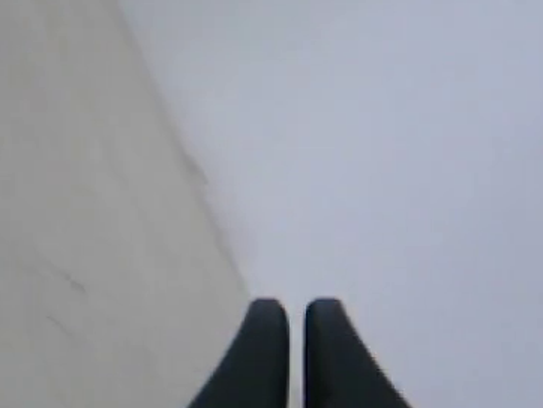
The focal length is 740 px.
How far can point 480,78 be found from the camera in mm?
365

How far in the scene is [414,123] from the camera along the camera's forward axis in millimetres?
392

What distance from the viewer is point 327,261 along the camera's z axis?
1.520ft

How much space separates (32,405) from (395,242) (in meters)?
0.211

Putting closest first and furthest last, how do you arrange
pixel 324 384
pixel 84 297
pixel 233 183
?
pixel 324 384, pixel 84 297, pixel 233 183

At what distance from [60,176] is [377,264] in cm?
19.0

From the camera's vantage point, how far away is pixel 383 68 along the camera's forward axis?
1.259ft

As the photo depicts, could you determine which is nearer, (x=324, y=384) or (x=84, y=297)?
(x=324, y=384)

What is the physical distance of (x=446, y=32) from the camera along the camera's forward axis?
36.1 centimetres

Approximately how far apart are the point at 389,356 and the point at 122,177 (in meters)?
0.203

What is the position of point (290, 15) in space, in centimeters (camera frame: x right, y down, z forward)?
(1.0, -10.1, 39.1)

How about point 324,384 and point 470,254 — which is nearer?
point 324,384

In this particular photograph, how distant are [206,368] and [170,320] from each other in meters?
0.041

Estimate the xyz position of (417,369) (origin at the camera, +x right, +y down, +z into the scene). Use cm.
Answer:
(9.3, 10.5, 47.6)

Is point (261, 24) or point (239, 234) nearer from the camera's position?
point (261, 24)

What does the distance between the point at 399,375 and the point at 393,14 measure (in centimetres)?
23.8

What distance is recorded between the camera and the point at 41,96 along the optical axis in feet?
1.261

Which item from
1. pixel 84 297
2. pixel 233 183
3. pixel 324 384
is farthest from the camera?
pixel 233 183

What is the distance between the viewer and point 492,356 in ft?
1.466

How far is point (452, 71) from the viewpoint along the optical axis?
36.9 centimetres

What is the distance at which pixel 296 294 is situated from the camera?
0.487 metres

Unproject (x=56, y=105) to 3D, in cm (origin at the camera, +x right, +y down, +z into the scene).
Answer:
(-11.3, -5.2, 39.2)

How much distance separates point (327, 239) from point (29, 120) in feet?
0.608
